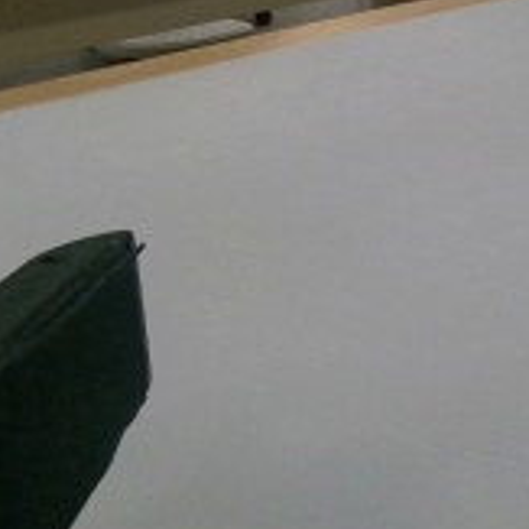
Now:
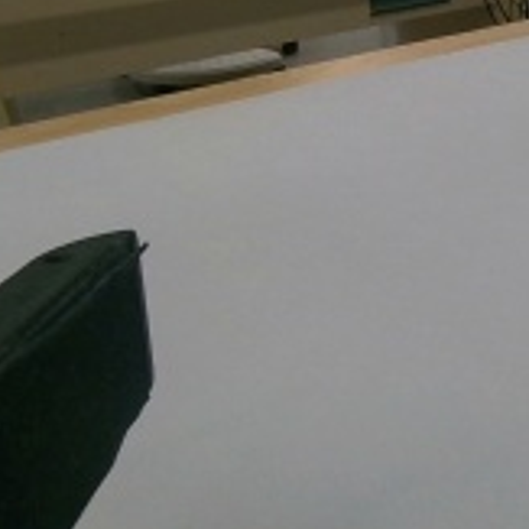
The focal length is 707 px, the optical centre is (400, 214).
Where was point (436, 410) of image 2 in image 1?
[346, 429]
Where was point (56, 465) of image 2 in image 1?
on the gripper
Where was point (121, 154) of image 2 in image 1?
[36, 135]
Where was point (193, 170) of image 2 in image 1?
[111, 153]
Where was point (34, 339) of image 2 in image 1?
on the gripper
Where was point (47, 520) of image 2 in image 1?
on the gripper
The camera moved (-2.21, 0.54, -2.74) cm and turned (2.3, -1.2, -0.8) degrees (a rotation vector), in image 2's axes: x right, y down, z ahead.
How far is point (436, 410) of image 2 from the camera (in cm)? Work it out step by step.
Same point in image 1: (346, 429)
Lens distortion: small
Corrected for the turn = (346, 429) rotated by (-2.3, 1.2, 0.8) degrees = (357, 459)
Shift in x = 357 - 436 = -79 px
Pixels from centre = 357 - 400 = -43 px
Depth = (focal length * move right - pixels from centre * move ahead) / shift = (707 * (-2.21) - (-43) * (-2.74)) / (-79) = (-1562.47 - 117.82) / (-79) = -1680.29 / (-79) = 21.3 cm
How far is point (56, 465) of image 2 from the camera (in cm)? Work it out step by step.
Same point in image 1: it moves with the camera, so can't triangulate
Depth by eye ~ 7.0 cm
